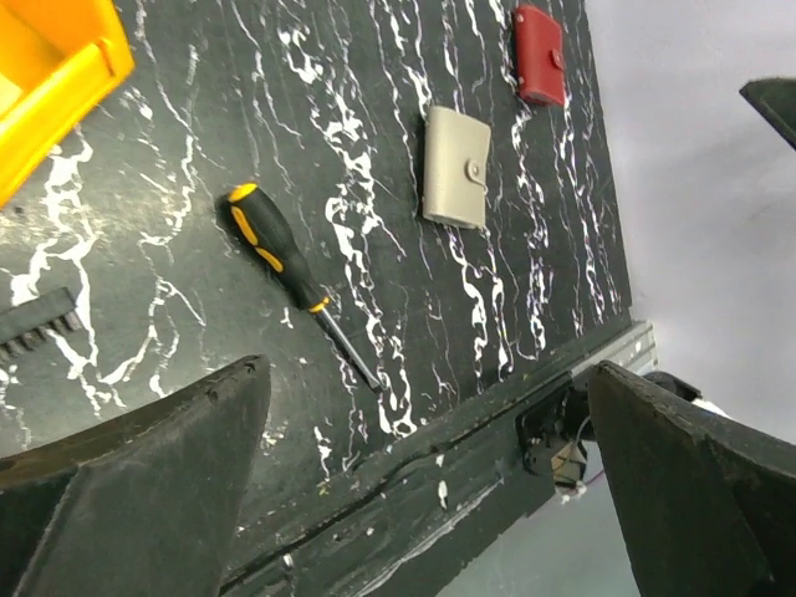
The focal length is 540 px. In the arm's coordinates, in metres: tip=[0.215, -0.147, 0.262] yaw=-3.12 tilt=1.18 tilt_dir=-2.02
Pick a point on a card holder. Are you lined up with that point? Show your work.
Card holder: at (458, 133)
Going straight down, the gripper lands at: (120, 359)
Offset right in the image ~ 0.273 m
Offset up in the image ~ 0.212 m
Image right, in the arm's axes = (cos(yaw), sin(yaw)) = (cos(-3.12), sin(-3.12)) = (-1.000, -0.022)
Image up, in the arm's axes = (-sin(yaw), cos(yaw)) = (0.022, -1.000)
Move = offset right * image right + offset up * image up = 0.273 * (-1.000, -0.022) + 0.212 * (0.022, -1.000) = (-0.268, -0.218) m
New position = tip + move = (0.215, -0.147) + (-0.268, -0.218) = (-0.053, -0.365) m
Distance to move = sqrt((-0.268)**2 + (-0.218)**2) = 0.345 m
Lined up (within 0.02 m)? 0.345 >= 0.02, so no
